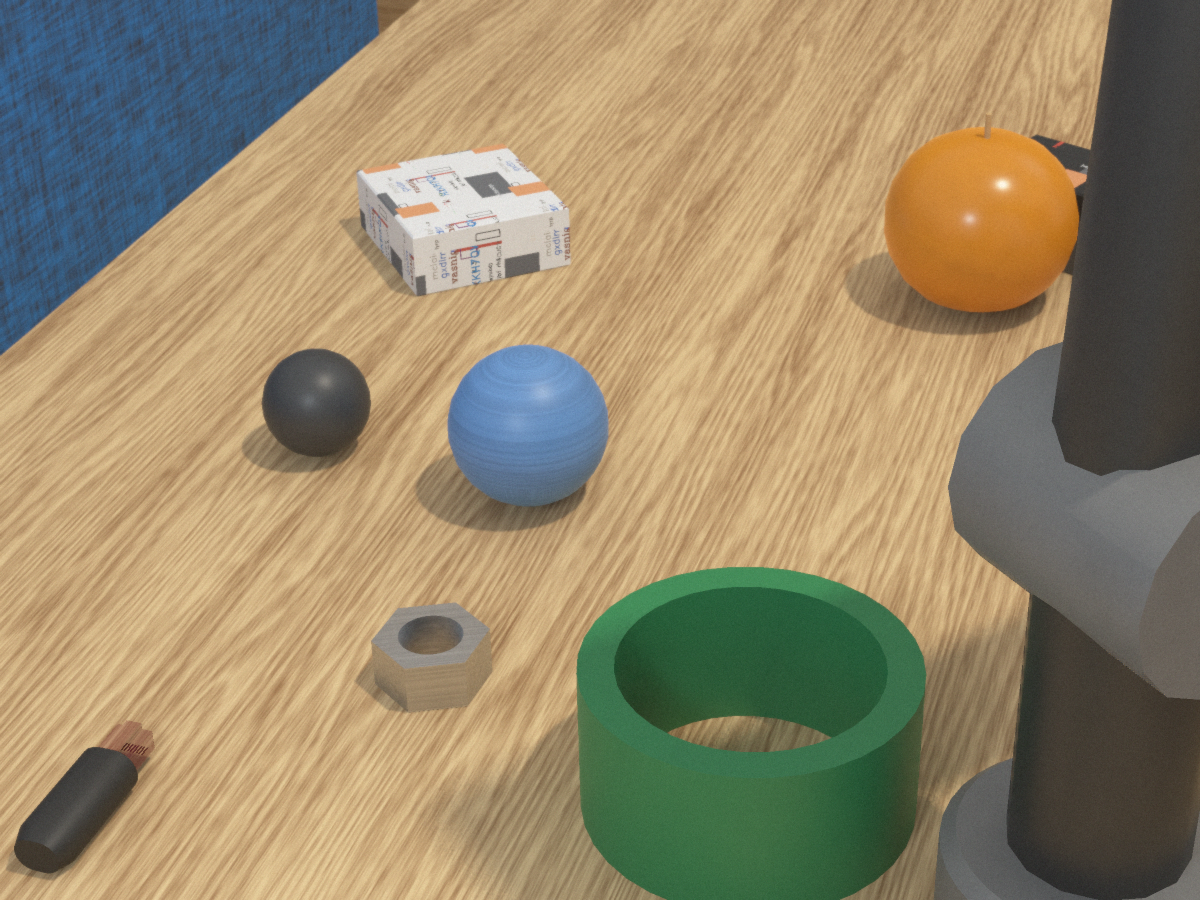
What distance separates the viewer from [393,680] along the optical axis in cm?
64.4

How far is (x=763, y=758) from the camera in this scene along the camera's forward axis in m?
0.547

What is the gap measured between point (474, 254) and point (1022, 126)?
30.9 cm

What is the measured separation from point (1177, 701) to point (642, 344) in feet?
1.281

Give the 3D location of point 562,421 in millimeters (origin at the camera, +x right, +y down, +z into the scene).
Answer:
(-13, -10, 710)

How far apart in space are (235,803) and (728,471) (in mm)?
235

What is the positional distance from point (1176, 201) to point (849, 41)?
0.734m

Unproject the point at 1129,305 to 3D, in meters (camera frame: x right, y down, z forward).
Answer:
(0.111, -0.030, 0.441)

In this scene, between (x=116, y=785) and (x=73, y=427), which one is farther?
(x=73, y=427)

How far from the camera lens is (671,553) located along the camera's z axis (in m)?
0.716

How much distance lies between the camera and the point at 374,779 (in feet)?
2.025

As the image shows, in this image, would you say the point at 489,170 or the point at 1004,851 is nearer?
the point at 1004,851

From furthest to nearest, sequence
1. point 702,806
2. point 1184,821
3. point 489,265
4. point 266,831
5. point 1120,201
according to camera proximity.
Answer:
1. point 489,265
2. point 266,831
3. point 702,806
4. point 1184,821
5. point 1120,201

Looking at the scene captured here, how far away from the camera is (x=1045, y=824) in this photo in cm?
51.6

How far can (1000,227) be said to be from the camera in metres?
0.817

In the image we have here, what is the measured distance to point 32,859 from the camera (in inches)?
22.91

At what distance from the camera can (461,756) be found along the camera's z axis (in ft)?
2.052

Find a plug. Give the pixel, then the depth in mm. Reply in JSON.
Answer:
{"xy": [83, 799], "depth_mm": 591}
